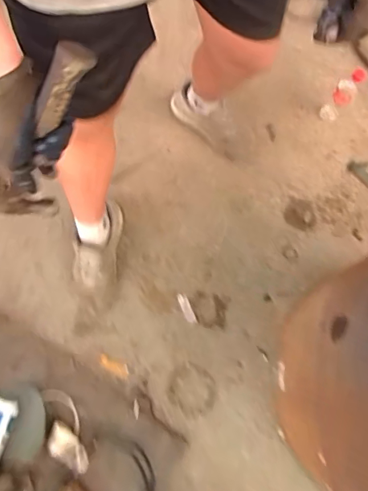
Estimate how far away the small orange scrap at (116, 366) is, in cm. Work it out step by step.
Edges: (99, 359), (129, 374)
Actual size ≈ 8.4 cm
Size in pixels = √((129 - 99)² + (374 - 359)²) = 34 px
Focal length ≈ 420 px
Depth = focal length × actual size / size in pixels = 420 × 8.4 / 34 = 103.8 cm
